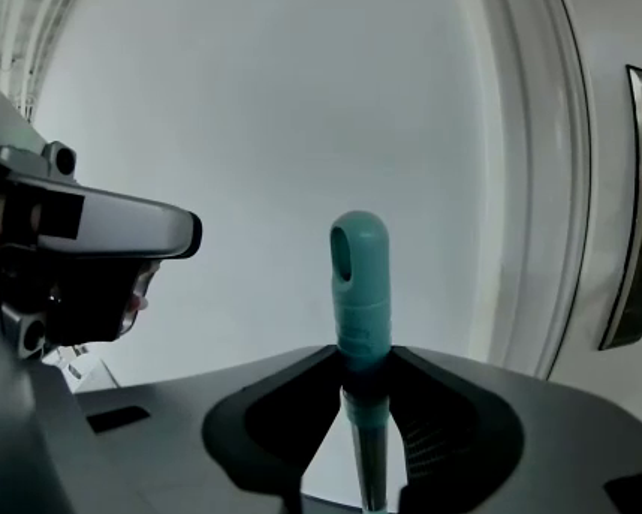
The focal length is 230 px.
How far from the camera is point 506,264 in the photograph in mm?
156

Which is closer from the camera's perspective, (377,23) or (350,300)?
(350,300)

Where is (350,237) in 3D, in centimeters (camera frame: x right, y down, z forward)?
(1.1, -0.7, 8.7)

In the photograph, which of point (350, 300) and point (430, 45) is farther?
point (430, 45)

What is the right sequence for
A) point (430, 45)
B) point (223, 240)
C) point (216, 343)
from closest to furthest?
point (430, 45) < point (223, 240) < point (216, 343)

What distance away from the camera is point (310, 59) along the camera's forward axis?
0.617 ft

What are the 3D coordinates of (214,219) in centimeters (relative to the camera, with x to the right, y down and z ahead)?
(-14.5, -4.8, 30.2)

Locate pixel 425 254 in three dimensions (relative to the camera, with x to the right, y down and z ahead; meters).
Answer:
(0.104, -0.001, 0.210)

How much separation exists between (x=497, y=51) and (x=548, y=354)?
0.328 meters

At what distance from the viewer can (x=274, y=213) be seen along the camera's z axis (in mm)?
265

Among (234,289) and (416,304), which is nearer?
(416,304)

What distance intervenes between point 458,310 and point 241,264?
0.900ft

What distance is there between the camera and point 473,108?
14.4cm

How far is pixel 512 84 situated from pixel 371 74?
128 mm

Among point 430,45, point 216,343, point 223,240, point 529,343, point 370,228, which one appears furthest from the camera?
point 216,343

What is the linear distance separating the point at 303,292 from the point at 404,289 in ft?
0.406

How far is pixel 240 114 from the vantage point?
0.791 ft

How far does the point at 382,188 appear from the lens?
0.676 feet

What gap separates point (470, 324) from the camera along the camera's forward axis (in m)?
0.210

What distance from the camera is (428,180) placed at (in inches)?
7.30

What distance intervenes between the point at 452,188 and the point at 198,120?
328mm

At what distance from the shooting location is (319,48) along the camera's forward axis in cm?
18.0

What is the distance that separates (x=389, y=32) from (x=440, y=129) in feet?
0.369
